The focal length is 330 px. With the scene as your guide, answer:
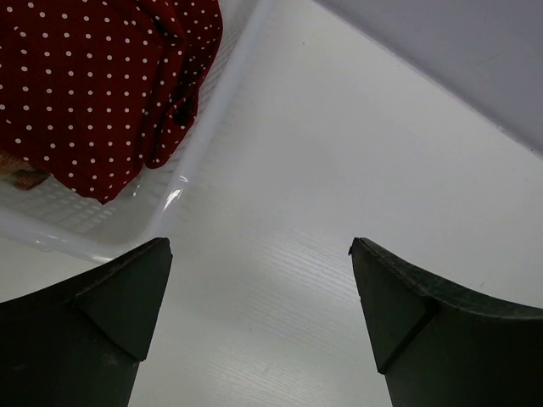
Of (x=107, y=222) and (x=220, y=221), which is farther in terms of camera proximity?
(x=220, y=221)

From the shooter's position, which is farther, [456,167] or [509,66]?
[456,167]

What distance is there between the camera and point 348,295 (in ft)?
1.245

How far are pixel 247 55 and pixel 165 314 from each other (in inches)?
9.95

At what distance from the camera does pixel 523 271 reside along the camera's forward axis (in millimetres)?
441

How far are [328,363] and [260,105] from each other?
296 mm

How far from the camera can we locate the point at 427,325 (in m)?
0.079

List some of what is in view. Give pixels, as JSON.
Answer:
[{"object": "basket", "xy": [154, 197]}]

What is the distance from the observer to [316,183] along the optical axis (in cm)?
37.2

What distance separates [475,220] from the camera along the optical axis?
1.388 ft

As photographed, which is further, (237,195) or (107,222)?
(237,195)

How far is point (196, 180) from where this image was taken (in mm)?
341

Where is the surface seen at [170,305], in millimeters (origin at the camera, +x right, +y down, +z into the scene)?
(-104, 98, 333)

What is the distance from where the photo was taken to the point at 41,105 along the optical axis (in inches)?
8.49

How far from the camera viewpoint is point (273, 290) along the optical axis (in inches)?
14.13

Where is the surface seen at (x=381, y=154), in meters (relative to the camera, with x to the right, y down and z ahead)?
(0.127, -0.063, 0.392)

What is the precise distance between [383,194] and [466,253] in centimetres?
14.0

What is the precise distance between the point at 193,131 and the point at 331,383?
0.312 meters
